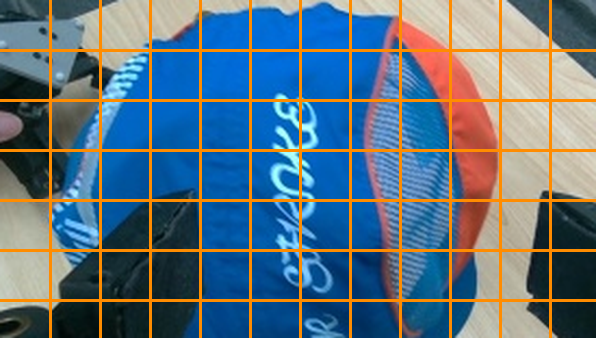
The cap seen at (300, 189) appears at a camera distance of 5 in.
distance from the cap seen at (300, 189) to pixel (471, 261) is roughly 5 in
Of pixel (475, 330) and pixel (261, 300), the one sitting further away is pixel (475, 330).
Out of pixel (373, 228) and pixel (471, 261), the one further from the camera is pixel (471, 261).
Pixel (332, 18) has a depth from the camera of 6 in.
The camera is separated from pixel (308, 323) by 6 in.
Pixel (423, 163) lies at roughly 6 in from the camera.
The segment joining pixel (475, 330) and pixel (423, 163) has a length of 10 in.
